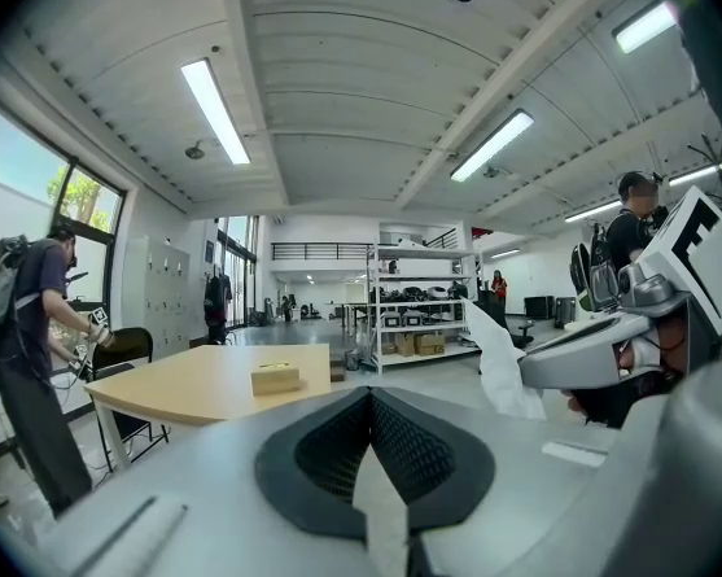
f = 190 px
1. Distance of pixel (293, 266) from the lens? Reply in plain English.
4.88 m from the camera.
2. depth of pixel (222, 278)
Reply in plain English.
Roughly 2.93 m.
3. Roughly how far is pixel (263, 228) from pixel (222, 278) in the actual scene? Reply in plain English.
Approximately 2.08 m.
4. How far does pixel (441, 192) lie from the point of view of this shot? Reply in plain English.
Somewhere near 2.77 m.
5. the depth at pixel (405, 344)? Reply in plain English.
I'd say 2.60 m.
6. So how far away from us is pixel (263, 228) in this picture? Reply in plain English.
Estimated at 4.55 m.
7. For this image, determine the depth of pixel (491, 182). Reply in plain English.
The depth is 2.36 m.
